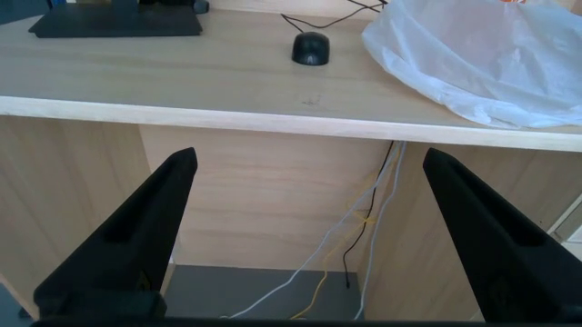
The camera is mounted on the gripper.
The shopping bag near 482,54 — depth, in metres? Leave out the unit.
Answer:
0.257
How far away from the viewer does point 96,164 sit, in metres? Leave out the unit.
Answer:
0.601
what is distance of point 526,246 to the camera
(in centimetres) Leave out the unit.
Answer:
8.1
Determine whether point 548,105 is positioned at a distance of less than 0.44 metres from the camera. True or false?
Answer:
True.
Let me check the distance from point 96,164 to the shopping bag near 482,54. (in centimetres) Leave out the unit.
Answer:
67.6
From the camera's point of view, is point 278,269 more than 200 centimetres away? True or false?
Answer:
False.
